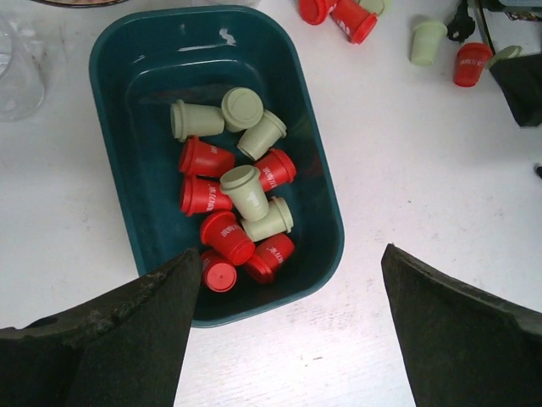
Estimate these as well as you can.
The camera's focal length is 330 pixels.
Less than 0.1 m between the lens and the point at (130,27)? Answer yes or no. no
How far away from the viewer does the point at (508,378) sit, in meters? 0.065
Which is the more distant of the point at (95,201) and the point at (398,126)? point at (398,126)
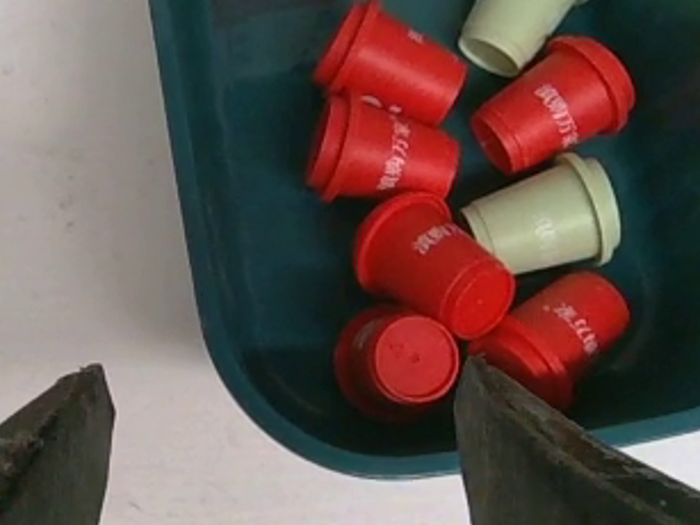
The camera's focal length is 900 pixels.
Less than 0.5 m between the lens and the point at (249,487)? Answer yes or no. yes
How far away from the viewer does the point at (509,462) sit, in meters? 0.116
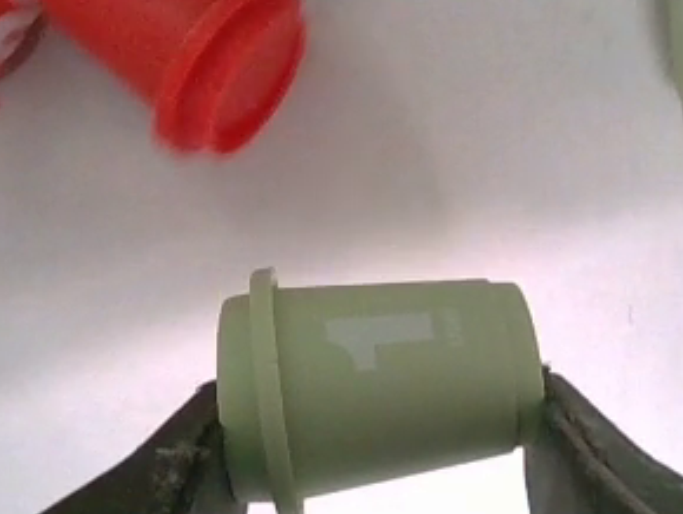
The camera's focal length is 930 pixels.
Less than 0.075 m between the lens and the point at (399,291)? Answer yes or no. no
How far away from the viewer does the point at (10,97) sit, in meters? 0.180
